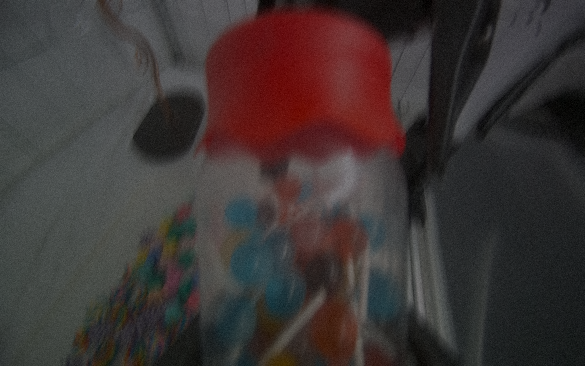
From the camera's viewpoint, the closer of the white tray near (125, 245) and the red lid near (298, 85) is the red lid.
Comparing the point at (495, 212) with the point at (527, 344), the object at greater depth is the point at (495, 212).
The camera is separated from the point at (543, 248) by 0.428 m.
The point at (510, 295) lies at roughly 0.365 m from the camera.
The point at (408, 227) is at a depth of 0.418 m.
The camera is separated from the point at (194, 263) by 0.330 m.
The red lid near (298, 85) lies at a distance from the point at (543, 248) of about 0.648 m.
